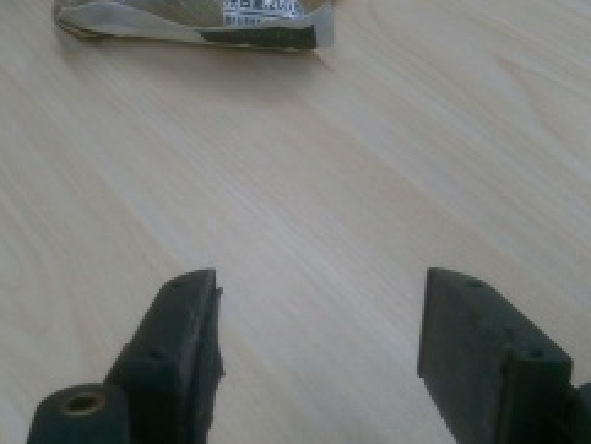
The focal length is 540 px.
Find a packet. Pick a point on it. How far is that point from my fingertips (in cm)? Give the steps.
Where the fingertips would meet: at (313, 305), depth ≈ 11.2 cm
Packet: at (258, 13), depth ≈ 22.1 cm
Forward = object depth - fingertip depth = 22.1 - 11.2 = 10.9 cm
Right of the fingertips ≈ -1.4 cm
Down from the fingertips ≈ -11.5 cm
Straight-line distance = √(forward² + right² + down²) = √(10.9² + (-1.4)² + (-11.5)²) = 15.9 cm
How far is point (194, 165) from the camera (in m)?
0.203
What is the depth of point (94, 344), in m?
0.172
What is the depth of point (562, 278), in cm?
16.4
